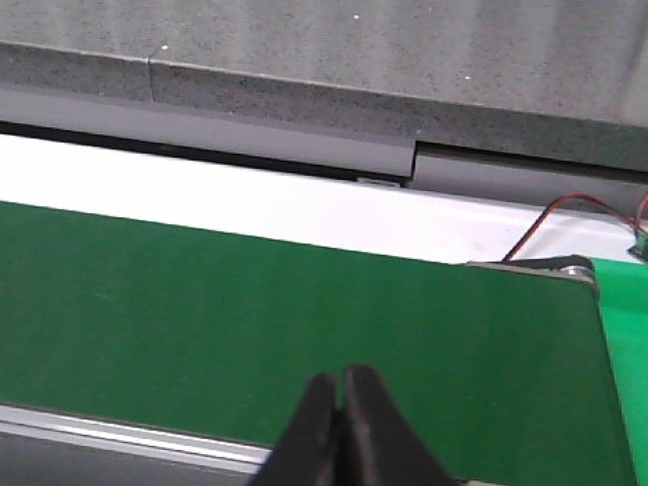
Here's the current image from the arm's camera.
the depth at the surface at (153,209)? Answer in centimeters. Digits only.

56.7

What's the camera's distance to the surface at (197,338)? Answer in centimeters. Digits only.

36.0

depth of the surface at (333,420)
Answer in centimeters. Digits only.

9.4

Between the surface at (237,266) and the surface at (197,338), how far is it? Answer in centimeters. Digits only.

6.1

Estimate how far the surface at (396,216) lies from the surface at (333,420) in the physical scene. Answer in centimeters. Digits only.

48.6

